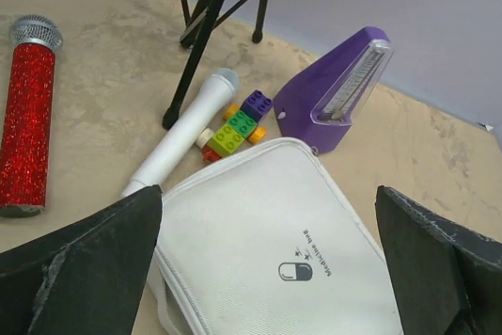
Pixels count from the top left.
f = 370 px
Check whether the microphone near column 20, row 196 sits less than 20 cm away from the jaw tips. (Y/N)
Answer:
N
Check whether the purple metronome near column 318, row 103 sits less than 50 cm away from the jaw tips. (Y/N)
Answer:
Y
